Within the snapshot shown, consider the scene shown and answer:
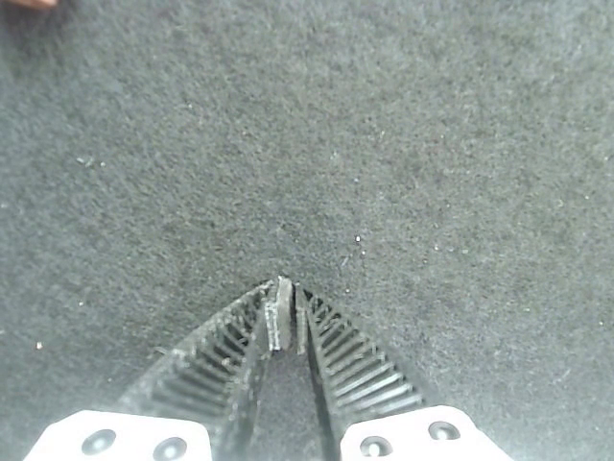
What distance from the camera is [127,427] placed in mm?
75

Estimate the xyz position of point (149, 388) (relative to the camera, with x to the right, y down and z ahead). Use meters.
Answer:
(-0.031, 0.033, 0.088)

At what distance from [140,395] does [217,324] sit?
0.03m

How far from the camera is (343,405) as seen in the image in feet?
0.28

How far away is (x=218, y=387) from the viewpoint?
0.296 feet

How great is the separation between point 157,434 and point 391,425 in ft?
0.13

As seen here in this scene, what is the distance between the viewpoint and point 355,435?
75 millimetres

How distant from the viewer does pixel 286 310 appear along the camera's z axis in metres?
0.12

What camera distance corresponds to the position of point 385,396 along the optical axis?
8.8 cm

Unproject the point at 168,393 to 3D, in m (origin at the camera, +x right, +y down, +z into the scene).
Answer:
(-0.027, 0.034, 0.088)

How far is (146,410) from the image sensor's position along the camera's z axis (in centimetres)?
8.3

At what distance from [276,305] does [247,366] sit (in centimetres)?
2.6

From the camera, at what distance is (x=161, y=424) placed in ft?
0.25

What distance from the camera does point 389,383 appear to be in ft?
0.30

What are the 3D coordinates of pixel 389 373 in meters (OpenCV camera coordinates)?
(0.018, 0.032, 0.094)
